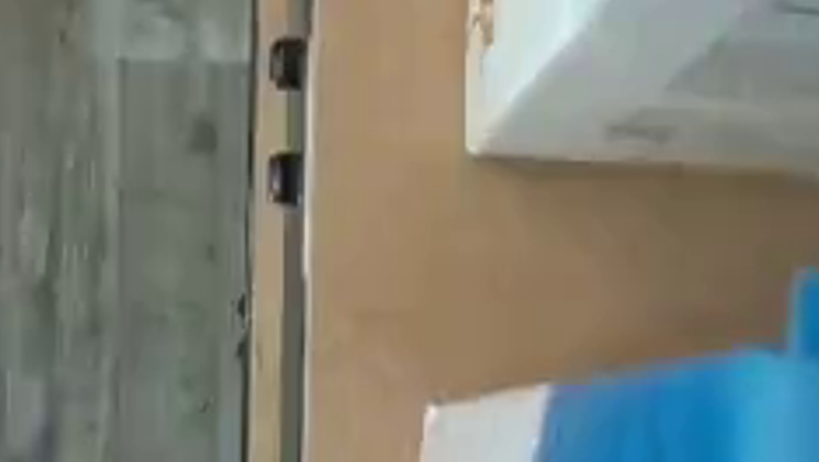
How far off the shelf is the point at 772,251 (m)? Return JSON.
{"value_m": 0.000}
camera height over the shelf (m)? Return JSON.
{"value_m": 0.315}
